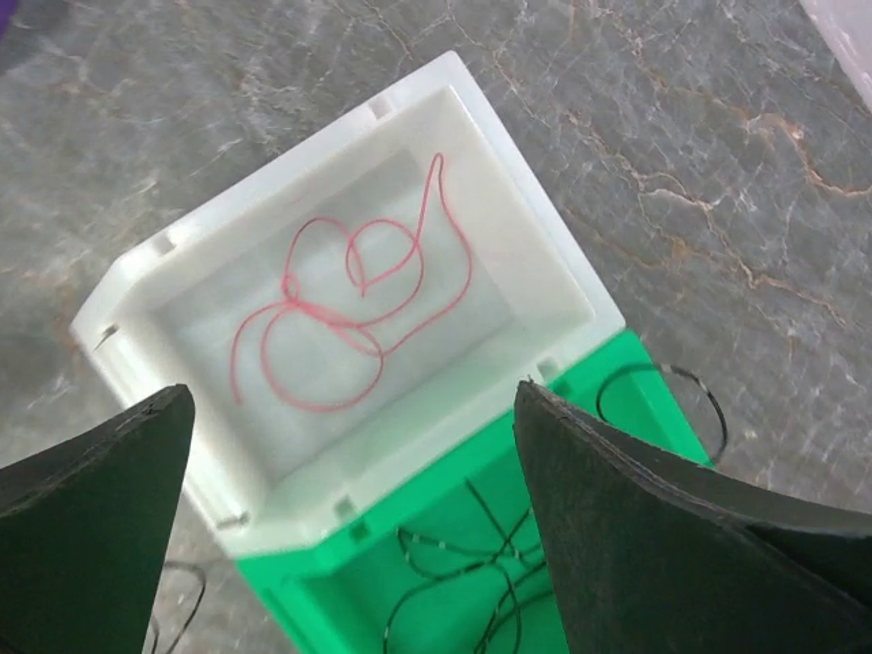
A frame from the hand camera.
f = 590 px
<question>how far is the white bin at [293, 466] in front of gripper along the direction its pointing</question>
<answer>46 millimeters</answer>
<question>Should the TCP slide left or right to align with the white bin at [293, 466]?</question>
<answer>left</answer>
